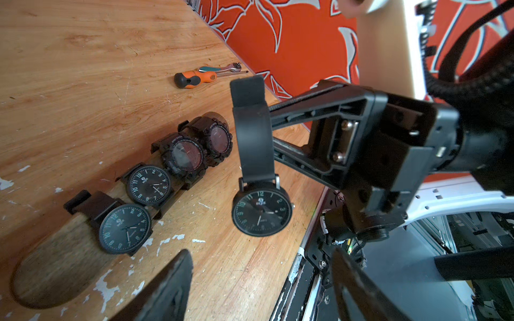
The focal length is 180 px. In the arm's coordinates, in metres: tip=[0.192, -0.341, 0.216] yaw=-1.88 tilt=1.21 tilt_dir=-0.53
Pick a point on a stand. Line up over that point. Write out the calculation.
Stand: pixel (55, 272)
Where the gripper would land: (185, 289)
Error right in the picture ≈ -0.109 m
Error up in the picture ≈ 0.001 m
Picture right, in the arm's axes = (cos(yaw), sin(yaw)) = (cos(-1.88), sin(-1.88)) = (-0.304, -0.953)
Picture up, in the arm's axes = (-sin(yaw), cos(yaw)) = (0.953, -0.304)
Move = error right * picture right + error up * picture up = -0.109 * (-0.304, -0.953) + 0.001 * (0.953, -0.304) = (0.034, 0.104) m
Goal = tip + move = (0.192, -0.341) + (0.034, 0.104) = (0.226, -0.237) m
Distance to move = sqrt(0.034^2 + 0.104^2) = 0.109 m
Already lined up (within 0.02 m)? 0.109 >= 0.02, so no
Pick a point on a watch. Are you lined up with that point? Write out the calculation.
Watch: pixel (261, 212)
Where the gripper would land: (185, 289)
Error right in the picture ≈ 0.003 m
Error up in the picture ≈ 0.025 m
Picture right, in the arm's axes = (cos(yaw), sin(yaw)) = (cos(-1.88), sin(-1.88)) = (-0.304, -0.953)
Picture up, in the arm's axes = (-sin(yaw), cos(yaw)) = (0.953, -0.304)
Move = error right * picture right + error up * picture up = 0.003 * (-0.304, -0.953) + 0.025 * (0.953, -0.304) = (0.023, -0.010) m
Goal = tip + move = (0.192, -0.341) + (0.023, -0.010) = (0.215, -0.351) m
Distance to move = sqrt(0.023^2 + (-0.010)^2) = 0.025 m
Lined up (within 0.02 m)? 0.025 >= 0.02, so no
